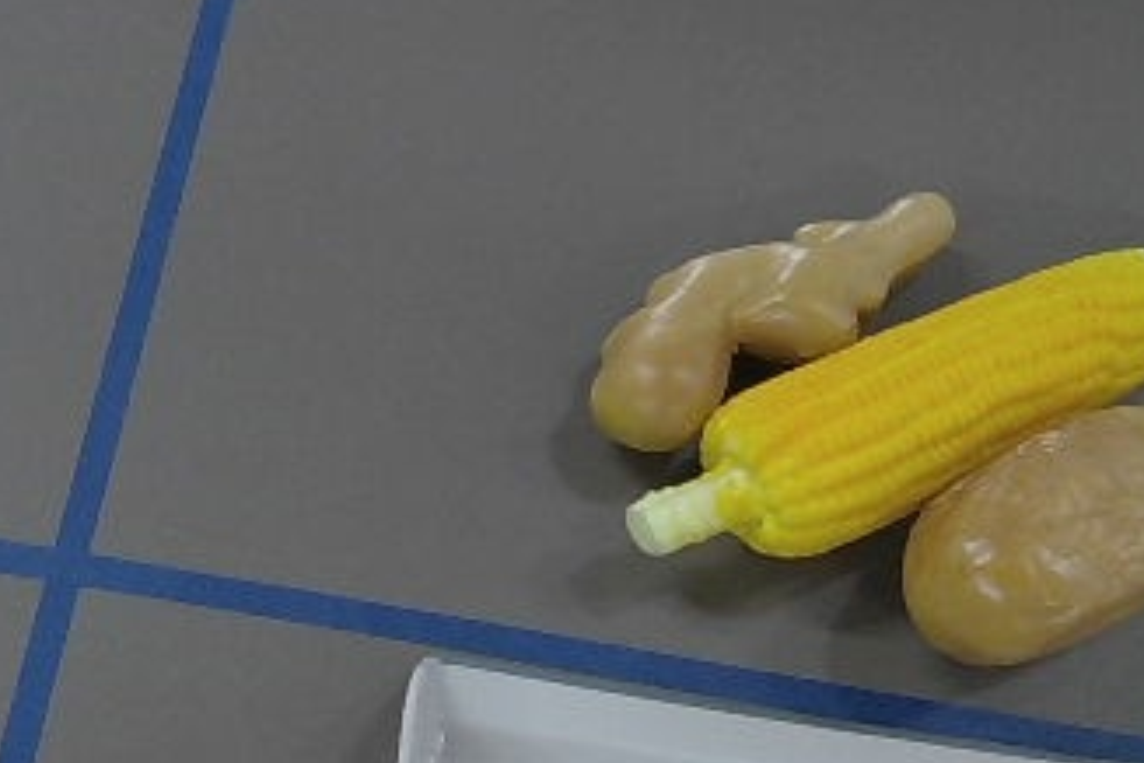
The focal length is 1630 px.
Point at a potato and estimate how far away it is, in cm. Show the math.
Pixel: (1089, 519)
Edges: (1007, 451), (1112, 620)
Size in pixels = sqrt((1112 - 1007)^2 + (620 - 451)^2) = 199 px
Real size ≈ 5.1 cm
Depth = focal length * real size / size in pixels = 1630 * 5.1 / 199 = 41.8 cm
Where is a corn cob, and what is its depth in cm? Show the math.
Pixel: (816, 456)
Edges: (905, 324), (967, 469)
Size in pixels = sqrt((967 - 905)^2 + (469 - 324)^2) = 158 px
Real size ≈ 4.4 cm
Depth = focal length * real size / size in pixels = 1630 * 4.4 / 158 = 45.4 cm
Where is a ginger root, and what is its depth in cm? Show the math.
Pixel: (778, 299)
Edges: (734, 251), (800, 358)
Size in pixels = sqrt((800 - 734)^2 + (358 - 251)^2) = 126 px
Real size ≈ 3.9 cm
Depth = focal length * real size / size in pixels = 1630 * 3.9 / 126 = 50.5 cm
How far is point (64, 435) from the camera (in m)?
0.48
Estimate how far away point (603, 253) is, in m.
0.52
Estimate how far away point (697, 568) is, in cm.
47.2
